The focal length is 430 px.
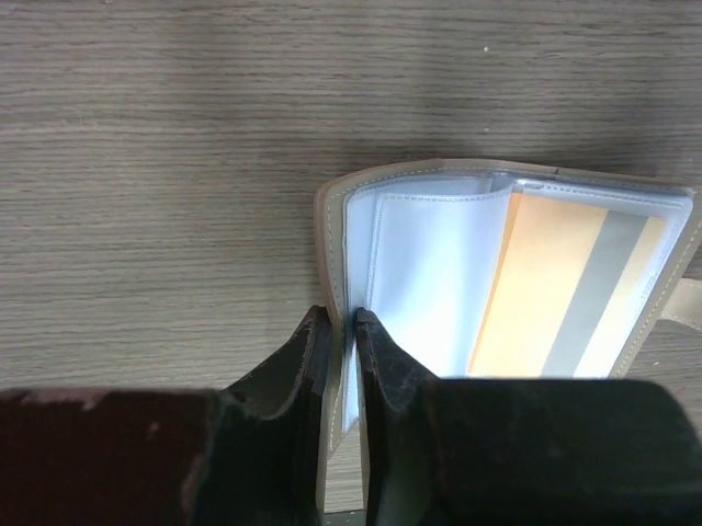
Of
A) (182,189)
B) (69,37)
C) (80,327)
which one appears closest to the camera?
(69,37)

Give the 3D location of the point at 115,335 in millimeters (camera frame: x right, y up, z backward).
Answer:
(-96, -29, -174)

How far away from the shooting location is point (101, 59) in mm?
125

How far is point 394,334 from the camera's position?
17.2 centimetres

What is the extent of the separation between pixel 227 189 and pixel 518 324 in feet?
0.421

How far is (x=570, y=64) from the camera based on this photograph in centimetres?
14.2

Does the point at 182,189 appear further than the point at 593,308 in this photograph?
No

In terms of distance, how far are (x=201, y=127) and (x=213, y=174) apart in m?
0.016

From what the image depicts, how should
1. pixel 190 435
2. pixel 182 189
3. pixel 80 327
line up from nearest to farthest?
pixel 190 435 → pixel 182 189 → pixel 80 327

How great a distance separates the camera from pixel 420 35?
0.433 ft

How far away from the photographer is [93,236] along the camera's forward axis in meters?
0.151

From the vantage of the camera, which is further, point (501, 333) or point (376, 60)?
point (501, 333)

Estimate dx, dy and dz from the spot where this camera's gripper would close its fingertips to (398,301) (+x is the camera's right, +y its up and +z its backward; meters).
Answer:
(0.021, 0.004, -0.016)

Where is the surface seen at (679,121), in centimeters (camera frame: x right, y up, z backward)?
(12.1, 5.3, -15.7)

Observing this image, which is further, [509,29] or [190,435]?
[509,29]

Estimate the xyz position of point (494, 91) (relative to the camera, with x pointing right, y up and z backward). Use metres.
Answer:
(0.048, 0.058, -0.143)

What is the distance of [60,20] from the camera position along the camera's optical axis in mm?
119

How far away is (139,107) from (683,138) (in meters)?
0.193

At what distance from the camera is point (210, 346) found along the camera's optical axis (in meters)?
0.183

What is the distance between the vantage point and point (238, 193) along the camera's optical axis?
5.92 inches

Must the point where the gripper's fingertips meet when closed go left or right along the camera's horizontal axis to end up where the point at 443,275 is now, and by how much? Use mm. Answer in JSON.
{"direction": "right", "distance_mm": 37}

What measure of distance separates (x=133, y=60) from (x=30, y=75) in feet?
0.098

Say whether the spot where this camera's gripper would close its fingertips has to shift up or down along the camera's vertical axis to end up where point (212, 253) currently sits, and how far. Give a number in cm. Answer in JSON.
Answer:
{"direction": "up", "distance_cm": 2.3}

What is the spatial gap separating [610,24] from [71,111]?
17.2 centimetres

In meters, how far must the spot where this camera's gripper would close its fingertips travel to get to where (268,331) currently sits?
0.047

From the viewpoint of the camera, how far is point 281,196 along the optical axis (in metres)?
0.153

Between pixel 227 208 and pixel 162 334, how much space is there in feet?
0.209
